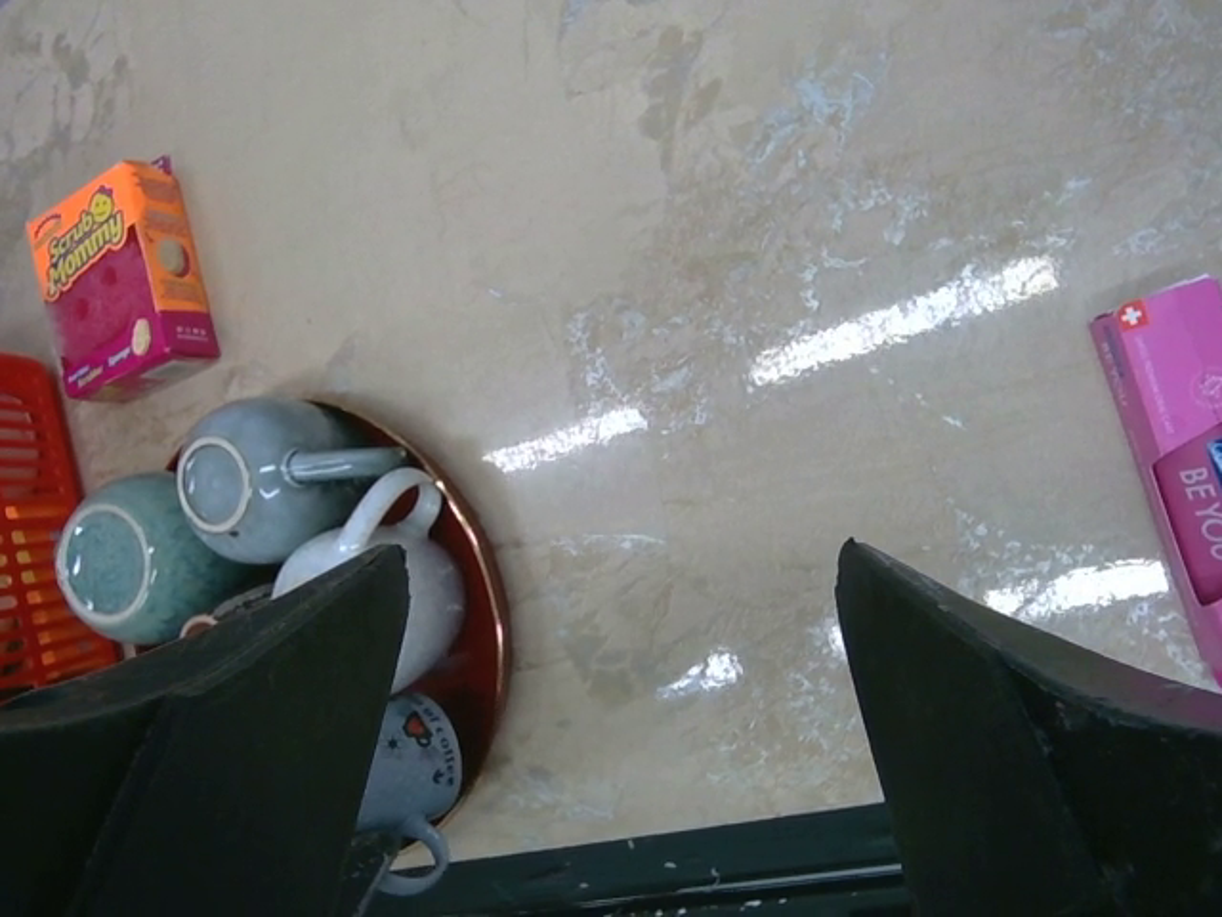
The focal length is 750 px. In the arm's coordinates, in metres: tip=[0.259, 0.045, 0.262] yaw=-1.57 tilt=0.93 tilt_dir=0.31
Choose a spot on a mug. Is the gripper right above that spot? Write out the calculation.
Mug: pixel (413, 784)
Where the gripper would land: (812, 502)
Error right in the image ≈ -0.195 m
Error up in the image ≈ -0.149 m
Image right, in the arm's axes = (cos(yaw), sin(yaw)) = (cos(-1.57), sin(-1.57)) = (0.001, -1.000)
Image up, in the arm's axes = (-sin(yaw), cos(yaw)) = (1.000, 0.001)
Move = error right × image right + error up × image up = -0.195 × (0.001, -1.000) + (-0.149) × (1.000, 0.001) = (-0.149, 0.195) m
New position = tip + move = (0.259, 0.045) + (-0.149, 0.195) = (0.110, 0.240) m
Length of the move = √((-0.149)² + 0.195²) = 0.245 m
Lined up (within 0.02 m)? 0.245 ≥ 0.02, so no
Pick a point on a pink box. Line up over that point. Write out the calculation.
Pink box: pixel (1159, 342)
Where the gripper would land: (812, 502)
Error right in the image ≈ 0.141 m
Error up in the image ≈ 0.068 m
Image right, in the arm's axes = (cos(yaw), sin(yaw)) = (cos(-1.57), sin(-1.57)) = (0.001, -1.000)
Image up, in the arm's axes = (-sin(yaw), cos(yaw)) = (1.000, 0.001)
Move = error right × image right + error up × image up = 0.141 × (0.001, -1.000) + 0.068 × (1.000, 0.001) = (0.068, -0.141) m
New position = tip + move = (0.259, 0.045) + (0.068, -0.141) = (0.327, -0.096) m
Length of the move = √(0.068² + (-0.141)²) = 0.157 m
Lined up before moving (within 0.02 m)? 0.157 ≥ 0.02, so no
